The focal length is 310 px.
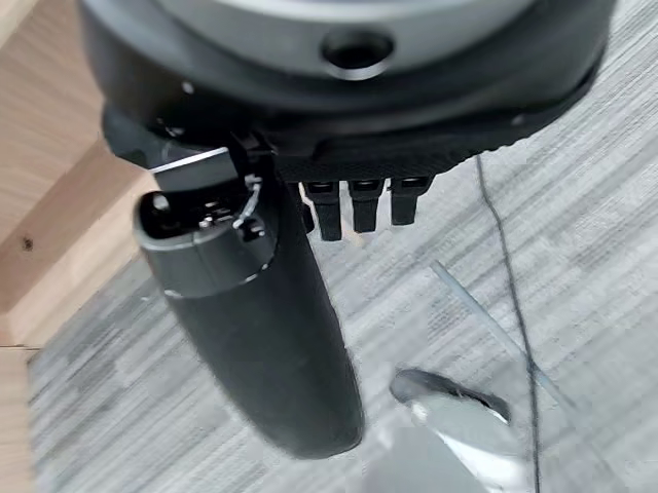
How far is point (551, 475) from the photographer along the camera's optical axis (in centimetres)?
47.2

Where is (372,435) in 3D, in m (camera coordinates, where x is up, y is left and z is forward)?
(-0.330, -0.083, 0.573)

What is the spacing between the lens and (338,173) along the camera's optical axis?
73 mm

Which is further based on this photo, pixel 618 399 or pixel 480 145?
pixel 618 399

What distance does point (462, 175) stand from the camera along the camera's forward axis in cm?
61.0

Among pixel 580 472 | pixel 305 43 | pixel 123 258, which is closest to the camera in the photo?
pixel 305 43

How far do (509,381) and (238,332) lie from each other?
58.8 cm

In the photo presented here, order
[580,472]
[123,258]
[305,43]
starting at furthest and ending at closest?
[123,258]
[580,472]
[305,43]

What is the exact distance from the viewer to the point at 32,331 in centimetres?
79.3

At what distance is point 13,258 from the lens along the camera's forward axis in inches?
33.57

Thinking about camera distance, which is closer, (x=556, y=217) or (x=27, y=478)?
(x=556, y=217)

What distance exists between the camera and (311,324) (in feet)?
0.243

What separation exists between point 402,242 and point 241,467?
0.561 meters

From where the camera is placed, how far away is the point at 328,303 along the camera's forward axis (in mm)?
82

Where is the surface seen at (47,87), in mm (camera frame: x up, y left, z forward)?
(342, 564, 621)

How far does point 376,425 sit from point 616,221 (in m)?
0.540

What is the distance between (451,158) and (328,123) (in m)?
0.033

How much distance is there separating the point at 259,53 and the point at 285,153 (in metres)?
0.021

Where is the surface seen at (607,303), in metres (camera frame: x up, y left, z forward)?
(-0.075, -0.448, 0.497)

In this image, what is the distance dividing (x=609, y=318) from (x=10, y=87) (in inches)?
44.65

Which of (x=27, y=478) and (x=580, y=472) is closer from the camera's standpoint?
(x=580, y=472)

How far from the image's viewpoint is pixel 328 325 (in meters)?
0.080

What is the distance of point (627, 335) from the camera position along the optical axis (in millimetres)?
481
